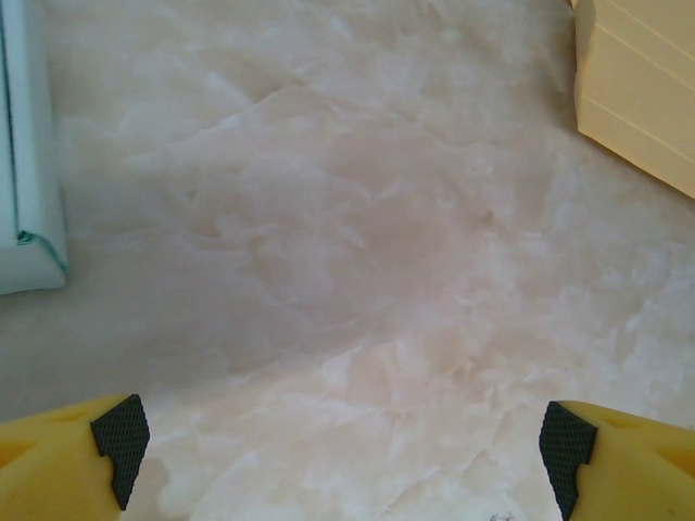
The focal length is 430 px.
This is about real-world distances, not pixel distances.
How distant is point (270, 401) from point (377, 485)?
59mm

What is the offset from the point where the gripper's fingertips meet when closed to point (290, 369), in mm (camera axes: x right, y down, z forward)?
(-22, 11, 89)

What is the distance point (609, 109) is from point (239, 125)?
0.242m

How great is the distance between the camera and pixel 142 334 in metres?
0.167

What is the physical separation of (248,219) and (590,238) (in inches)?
8.47

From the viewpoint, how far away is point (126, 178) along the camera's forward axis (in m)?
0.182

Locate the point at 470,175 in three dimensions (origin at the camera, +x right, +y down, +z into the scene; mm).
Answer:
(77, -52, 251)

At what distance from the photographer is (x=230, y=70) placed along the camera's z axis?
0.704 ft

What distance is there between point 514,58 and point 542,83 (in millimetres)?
27

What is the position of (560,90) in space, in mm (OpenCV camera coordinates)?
(159, -125, 304)

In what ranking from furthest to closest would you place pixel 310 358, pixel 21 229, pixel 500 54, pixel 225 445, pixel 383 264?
1. pixel 500 54
2. pixel 383 264
3. pixel 310 358
4. pixel 225 445
5. pixel 21 229

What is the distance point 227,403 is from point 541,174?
23.1 centimetres

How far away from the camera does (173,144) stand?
0.193 metres

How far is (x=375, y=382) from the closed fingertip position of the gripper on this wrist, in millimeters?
103

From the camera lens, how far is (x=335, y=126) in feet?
0.744

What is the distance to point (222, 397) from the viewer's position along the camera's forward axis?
17.0cm

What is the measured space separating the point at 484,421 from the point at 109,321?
0.174 metres

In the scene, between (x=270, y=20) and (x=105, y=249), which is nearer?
(x=105, y=249)

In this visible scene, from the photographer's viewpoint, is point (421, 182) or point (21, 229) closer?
point (21, 229)

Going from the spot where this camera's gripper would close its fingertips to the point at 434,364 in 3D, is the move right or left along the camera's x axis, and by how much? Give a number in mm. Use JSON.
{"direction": "right", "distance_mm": 45}

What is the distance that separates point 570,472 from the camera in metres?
0.083

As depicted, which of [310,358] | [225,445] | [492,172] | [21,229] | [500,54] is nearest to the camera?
[21,229]

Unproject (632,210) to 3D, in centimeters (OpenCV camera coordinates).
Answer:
(20.3, -3.8, 29.3)

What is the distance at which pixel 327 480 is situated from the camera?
17.5cm

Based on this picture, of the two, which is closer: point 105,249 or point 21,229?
point 21,229

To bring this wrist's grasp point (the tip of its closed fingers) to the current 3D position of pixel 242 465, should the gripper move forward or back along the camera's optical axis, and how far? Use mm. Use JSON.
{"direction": "forward", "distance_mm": 72}

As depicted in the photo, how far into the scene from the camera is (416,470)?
189 mm
